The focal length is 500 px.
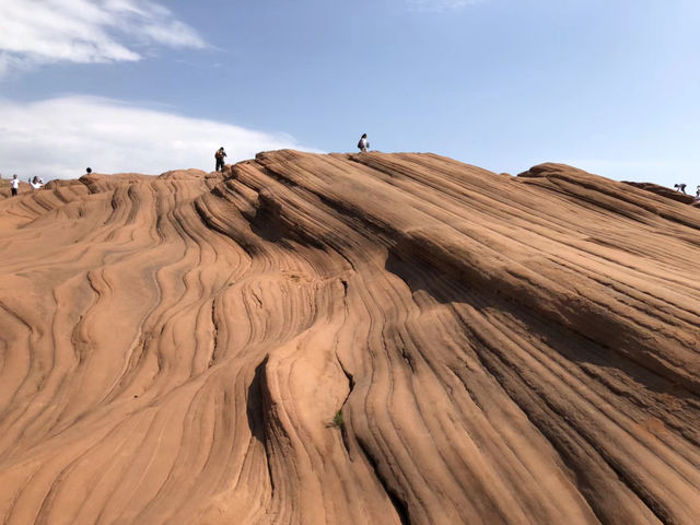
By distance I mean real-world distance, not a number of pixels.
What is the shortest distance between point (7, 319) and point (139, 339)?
2834mm

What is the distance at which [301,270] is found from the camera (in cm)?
1379

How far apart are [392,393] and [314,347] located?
222 centimetres

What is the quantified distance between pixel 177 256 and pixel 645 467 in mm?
12995

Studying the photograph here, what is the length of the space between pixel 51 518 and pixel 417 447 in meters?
4.44

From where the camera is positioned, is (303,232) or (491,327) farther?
(303,232)

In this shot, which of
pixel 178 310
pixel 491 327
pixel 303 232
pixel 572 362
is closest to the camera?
pixel 572 362

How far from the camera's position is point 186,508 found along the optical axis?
5.85 meters

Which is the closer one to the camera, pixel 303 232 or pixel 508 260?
pixel 508 260

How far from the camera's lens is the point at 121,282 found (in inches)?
500

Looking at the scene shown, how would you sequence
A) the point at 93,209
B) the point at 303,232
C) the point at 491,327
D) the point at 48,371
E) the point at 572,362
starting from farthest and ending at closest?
the point at 93,209, the point at 303,232, the point at 48,371, the point at 491,327, the point at 572,362

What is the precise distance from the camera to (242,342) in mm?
10477

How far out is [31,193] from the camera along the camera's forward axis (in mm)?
27312

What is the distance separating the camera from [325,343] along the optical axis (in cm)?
945

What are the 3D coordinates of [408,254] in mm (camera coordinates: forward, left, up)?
(11711, -1363, 191)

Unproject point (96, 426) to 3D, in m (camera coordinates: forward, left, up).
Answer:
(7.85, 3.95, -2.55)

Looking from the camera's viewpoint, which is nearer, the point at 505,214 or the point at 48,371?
the point at 48,371

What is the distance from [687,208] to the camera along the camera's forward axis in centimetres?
1379

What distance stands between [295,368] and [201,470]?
2178mm

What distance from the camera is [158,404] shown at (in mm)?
8328

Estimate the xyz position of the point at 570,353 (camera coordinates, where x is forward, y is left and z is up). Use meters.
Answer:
(6.77, -2.97, -1.23)

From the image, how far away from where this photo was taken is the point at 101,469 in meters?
6.75

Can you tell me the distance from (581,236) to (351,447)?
7.57m
